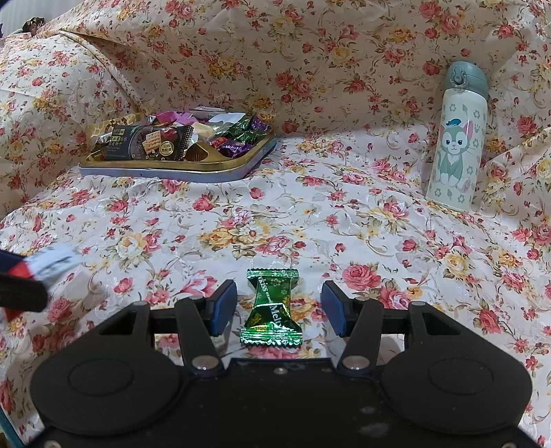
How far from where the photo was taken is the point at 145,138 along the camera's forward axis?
28.4 cm

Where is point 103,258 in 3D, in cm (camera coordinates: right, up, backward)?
(-15.3, -2.8, -18.2)

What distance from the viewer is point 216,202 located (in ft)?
0.84

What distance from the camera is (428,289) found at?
0.16m

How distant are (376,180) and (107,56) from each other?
1.825ft

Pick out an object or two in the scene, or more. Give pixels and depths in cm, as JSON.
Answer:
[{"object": "cartoon cat bottle", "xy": [458, 137], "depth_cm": 23.7}, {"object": "green foil candy", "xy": [271, 310], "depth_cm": 12.7}]

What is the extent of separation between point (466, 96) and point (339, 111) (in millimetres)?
196

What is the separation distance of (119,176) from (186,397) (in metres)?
0.32

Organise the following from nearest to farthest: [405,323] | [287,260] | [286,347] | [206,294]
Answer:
[405,323] → [286,347] → [206,294] → [287,260]

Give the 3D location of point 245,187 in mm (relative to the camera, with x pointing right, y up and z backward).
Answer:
(-38, 39, -264)

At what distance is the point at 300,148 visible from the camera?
0.39m

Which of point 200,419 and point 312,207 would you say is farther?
point 312,207

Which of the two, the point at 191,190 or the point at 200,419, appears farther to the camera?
the point at 191,190

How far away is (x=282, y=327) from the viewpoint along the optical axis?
0.12m

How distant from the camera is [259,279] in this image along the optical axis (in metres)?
0.14

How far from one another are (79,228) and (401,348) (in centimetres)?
30.6

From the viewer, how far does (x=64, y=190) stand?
11.14 inches

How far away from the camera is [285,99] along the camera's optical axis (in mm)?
370
